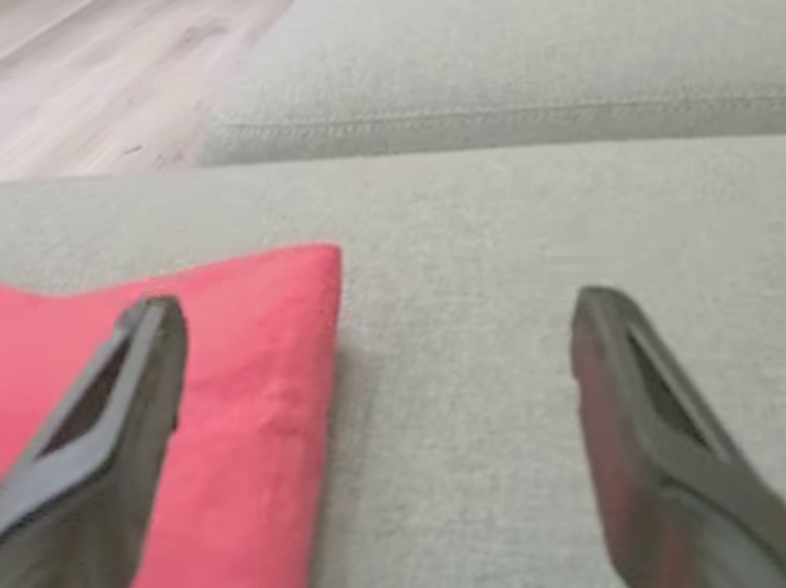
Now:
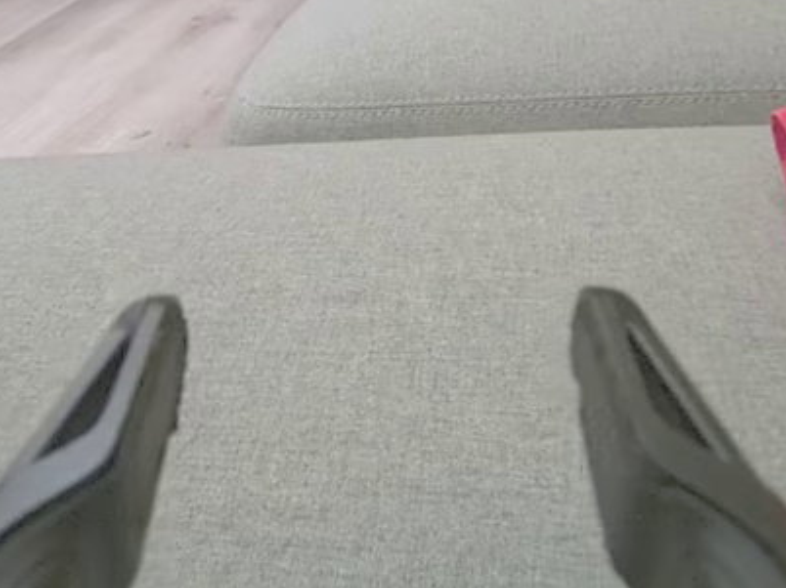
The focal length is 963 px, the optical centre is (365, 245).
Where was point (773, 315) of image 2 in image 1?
[713, 338]
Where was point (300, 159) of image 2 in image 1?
[258, 181]
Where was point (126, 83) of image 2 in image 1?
[118, 97]
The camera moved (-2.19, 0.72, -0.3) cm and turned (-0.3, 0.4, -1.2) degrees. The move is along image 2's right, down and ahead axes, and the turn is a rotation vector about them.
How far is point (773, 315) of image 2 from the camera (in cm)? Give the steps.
Match in image 1: (713, 338)
Lens distortion: small
Corrected for the turn = (713, 338) rotated by (0.3, -0.4, 1.2) degrees = (703, 340)
Parallax in x = 703 - 773 = -70 px
Pixels from centre = 703 - 365 = 338 px
Depth = (focal length * move right - pixels from centre * move ahead) / parallax = (963 * (-2.19) - 338 * (-0.3)) / (-70) = (-2108.97 - (-101.4)) / (-70) = -2007.57 / (-70) = 28.7 cm
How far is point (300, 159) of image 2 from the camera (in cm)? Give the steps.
Match in image 1: (258, 181)
Lens distortion: small
Corrected for the turn = (258, 181) rotated by (0.3, -0.4, 1.2) degrees = (253, 174)
Parallax in x = 253 - 300 = -47 px
Pixels from centre = 253 - 365 = -112 px
Depth = (focal length * move right - pixels from centre * move ahead) / parallax = (963 * (-2.19) - (-112) * (-0.3)) / (-47) = (-2108.97 - 33.6) / (-47) = -2142.57 / (-47) = 45.6 cm
